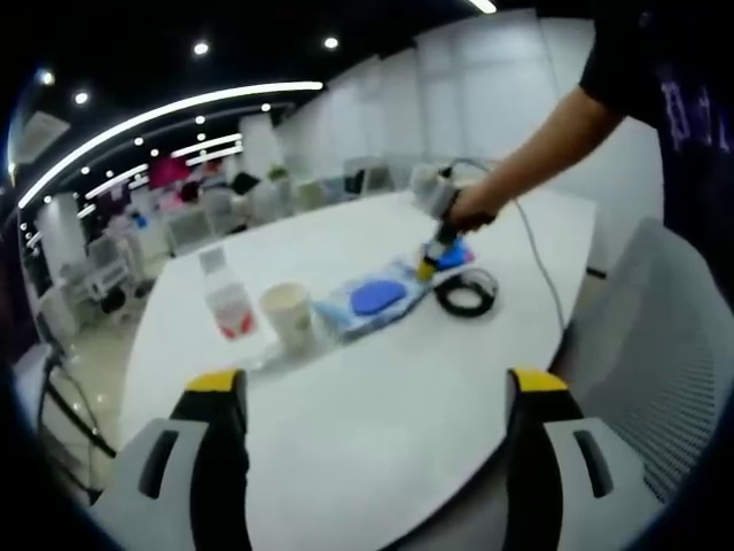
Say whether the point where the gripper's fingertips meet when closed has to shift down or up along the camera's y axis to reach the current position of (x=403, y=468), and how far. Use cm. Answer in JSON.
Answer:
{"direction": "down", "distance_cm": 13.1}

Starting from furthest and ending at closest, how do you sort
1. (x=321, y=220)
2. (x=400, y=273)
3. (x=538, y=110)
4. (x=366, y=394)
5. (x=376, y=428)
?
(x=538, y=110) → (x=321, y=220) → (x=400, y=273) → (x=366, y=394) → (x=376, y=428)

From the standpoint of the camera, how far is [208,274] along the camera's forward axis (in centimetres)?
23.9

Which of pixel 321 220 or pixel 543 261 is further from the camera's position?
pixel 321 220

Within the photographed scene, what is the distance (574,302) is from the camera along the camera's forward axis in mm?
339

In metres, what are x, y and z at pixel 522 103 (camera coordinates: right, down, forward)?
(1.378, -1.557, 1.556)

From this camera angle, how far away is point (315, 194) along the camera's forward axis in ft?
10.288

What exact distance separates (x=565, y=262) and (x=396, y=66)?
3.452 metres

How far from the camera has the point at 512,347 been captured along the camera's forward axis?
0.944ft

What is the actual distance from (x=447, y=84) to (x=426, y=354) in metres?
2.954

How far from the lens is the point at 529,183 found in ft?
0.924

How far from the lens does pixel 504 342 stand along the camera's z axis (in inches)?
11.73

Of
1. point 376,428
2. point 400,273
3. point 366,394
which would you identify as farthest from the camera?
point 400,273

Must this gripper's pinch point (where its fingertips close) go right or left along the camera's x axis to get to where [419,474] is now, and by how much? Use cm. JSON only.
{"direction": "right", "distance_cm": 4.3}

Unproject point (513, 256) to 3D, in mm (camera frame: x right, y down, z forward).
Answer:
(342, -36, 533)

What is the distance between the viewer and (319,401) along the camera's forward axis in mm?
251

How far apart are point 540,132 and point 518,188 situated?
94 millimetres

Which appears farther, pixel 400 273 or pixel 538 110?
pixel 538 110

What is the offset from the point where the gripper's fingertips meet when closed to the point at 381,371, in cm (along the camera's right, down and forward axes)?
(1.1, 7.5, 16.3)

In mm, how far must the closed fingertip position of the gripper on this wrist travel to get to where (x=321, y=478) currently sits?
155

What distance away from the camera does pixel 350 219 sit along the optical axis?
3.243ft

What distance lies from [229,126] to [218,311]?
6682mm

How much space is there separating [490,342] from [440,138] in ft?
9.283

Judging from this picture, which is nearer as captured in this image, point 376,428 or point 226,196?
point 376,428

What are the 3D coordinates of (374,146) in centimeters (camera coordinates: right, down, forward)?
(-0.2, -192.5, 342.8)

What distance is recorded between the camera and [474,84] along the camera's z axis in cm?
184.1

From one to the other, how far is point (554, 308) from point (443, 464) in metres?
0.324
